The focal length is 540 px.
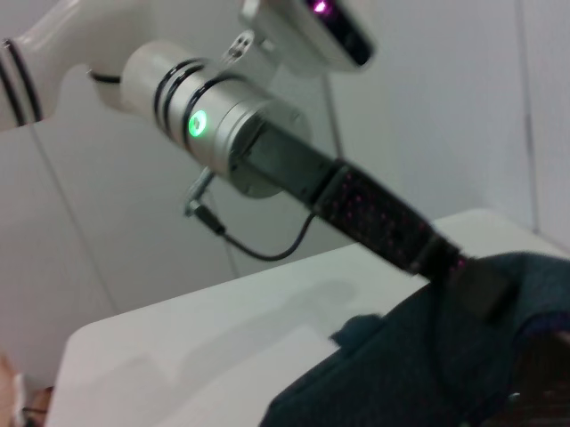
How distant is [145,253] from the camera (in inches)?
59.41

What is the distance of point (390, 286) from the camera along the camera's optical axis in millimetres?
646

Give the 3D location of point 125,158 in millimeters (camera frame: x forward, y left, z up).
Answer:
(1353, 414, 141)

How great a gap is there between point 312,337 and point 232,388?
0.103 m

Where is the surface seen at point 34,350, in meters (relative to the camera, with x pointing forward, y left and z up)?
(1.634, 0.770, -0.409)

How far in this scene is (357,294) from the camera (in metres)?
0.646

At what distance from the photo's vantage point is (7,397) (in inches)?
64.81

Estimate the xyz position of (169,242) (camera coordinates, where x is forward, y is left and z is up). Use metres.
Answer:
(1.501, 0.337, -0.076)

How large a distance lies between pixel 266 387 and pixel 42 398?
1.448 metres

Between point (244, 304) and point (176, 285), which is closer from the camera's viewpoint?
point (244, 304)

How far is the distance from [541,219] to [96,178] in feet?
3.492

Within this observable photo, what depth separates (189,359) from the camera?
0.597 meters

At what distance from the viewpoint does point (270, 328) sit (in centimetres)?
62.0

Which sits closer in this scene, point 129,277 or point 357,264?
point 357,264

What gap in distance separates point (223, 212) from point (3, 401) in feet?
2.999

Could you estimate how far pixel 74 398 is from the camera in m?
0.577

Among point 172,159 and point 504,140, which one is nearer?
point 504,140

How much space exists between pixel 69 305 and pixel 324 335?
1199 mm

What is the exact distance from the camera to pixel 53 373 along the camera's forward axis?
169.2 cm

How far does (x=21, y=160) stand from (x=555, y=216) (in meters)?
1.178

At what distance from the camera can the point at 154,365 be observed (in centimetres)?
60.1
